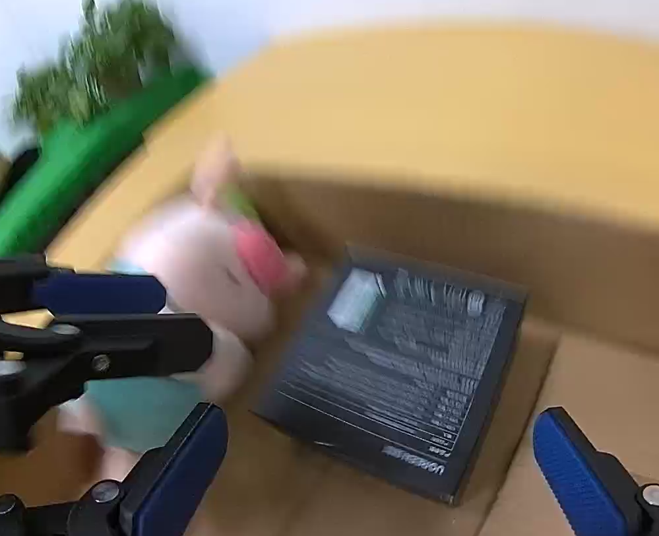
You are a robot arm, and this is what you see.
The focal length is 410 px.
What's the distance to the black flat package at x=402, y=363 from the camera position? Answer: 14.7 cm.
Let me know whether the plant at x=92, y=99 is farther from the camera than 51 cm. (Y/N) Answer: Y.
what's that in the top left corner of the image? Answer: a leafy green plant
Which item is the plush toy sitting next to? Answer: The plush toy is next to a black box with printed text on it.
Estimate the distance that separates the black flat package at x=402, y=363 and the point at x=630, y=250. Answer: 9.6 cm.
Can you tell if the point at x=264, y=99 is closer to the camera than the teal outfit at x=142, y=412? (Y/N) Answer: N.
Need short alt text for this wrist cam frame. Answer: Gripper fingers over an open cardboard box
